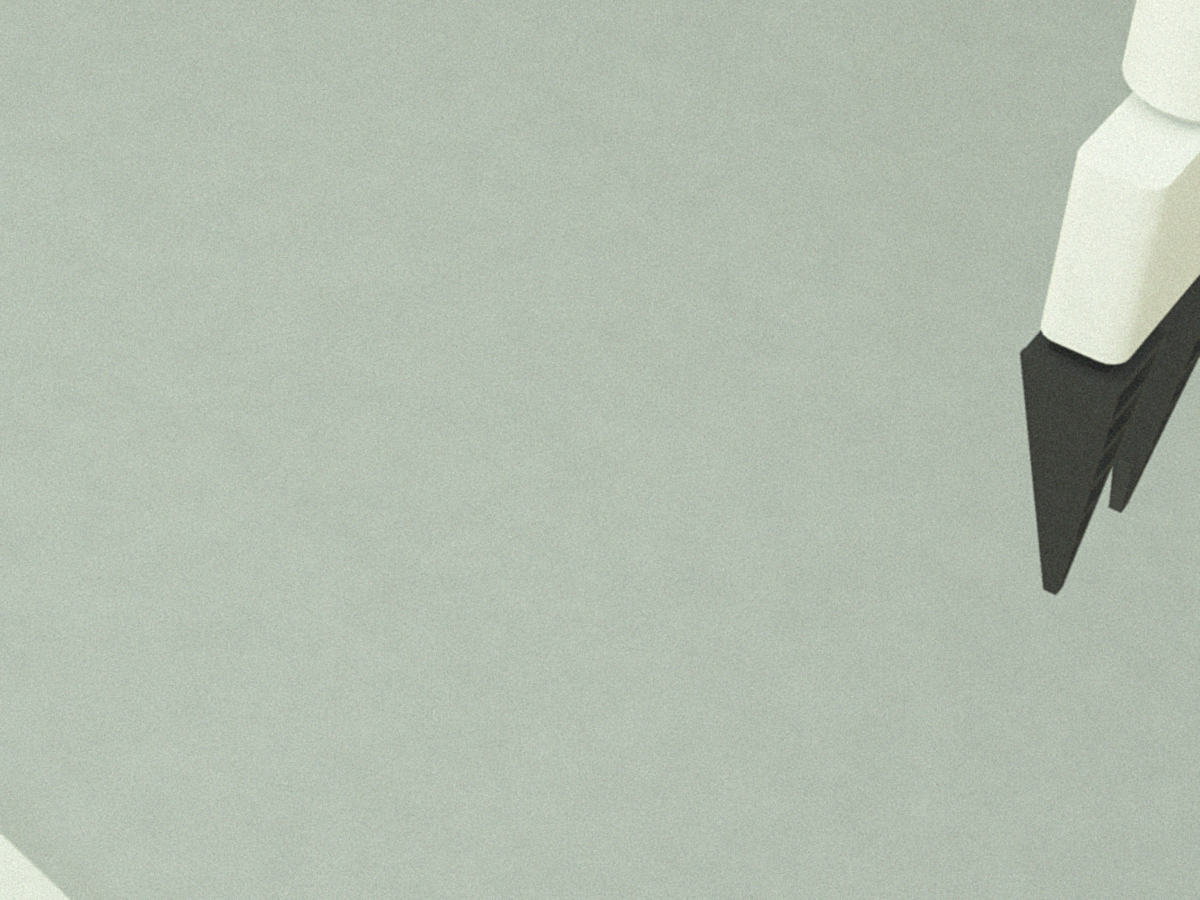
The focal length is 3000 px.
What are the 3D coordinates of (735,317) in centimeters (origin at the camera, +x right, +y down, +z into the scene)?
(13.4, -13.1, 296.6)

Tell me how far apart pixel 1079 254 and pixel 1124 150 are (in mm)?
31

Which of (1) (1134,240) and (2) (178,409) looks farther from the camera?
(2) (178,409)

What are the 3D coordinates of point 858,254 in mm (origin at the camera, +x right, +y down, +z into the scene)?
(265, -201, 3084)

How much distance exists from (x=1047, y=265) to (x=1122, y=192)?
2373 mm

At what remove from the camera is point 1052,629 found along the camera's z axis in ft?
8.826

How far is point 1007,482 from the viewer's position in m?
2.840

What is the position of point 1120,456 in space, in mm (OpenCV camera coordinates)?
(161, 2, 928)

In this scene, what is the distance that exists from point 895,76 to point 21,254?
1044 millimetres

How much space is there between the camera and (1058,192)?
3.237 m

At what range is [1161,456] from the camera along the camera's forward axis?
2912 millimetres

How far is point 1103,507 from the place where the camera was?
2836 millimetres

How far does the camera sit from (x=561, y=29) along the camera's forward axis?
331.7cm

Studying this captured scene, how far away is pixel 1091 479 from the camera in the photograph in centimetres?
85.3

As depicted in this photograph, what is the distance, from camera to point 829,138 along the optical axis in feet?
10.634

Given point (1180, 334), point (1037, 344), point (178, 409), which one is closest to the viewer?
point (1037, 344)

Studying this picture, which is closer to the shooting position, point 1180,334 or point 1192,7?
point 1192,7

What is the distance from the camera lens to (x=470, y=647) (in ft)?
8.348

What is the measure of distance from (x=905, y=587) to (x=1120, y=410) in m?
1.873

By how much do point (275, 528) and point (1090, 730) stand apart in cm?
72.8

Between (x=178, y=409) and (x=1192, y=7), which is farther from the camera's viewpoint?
(x=178, y=409)

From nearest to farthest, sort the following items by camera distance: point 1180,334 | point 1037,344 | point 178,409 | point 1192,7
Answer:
1. point 1192,7
2. point 1037,344
3. point 1180,334
4. point 178,409
